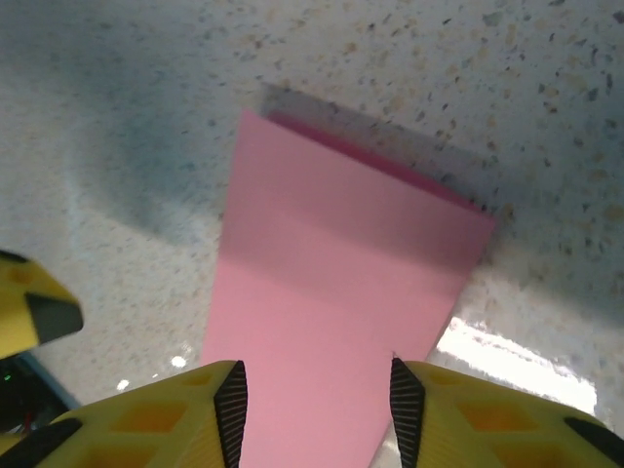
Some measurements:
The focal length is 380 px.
(1) Which is the more distant of the point at (140, 337) and the point at (159, 141)?
Solution: point at (140, 337)
(2) The point at (56, 243) further away than the point at (492, 352)?
Solution: yep
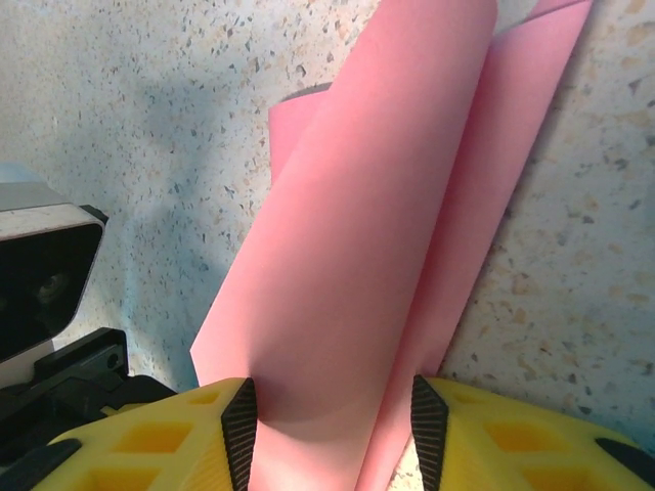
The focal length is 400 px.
(3) Which is the more distant of the point at (163, 57) and the point at (207, 51)?
Solution: point at (163, 57)
(4) The point at (376, 30) further away than the point at (137, 152)?
Solution: nope
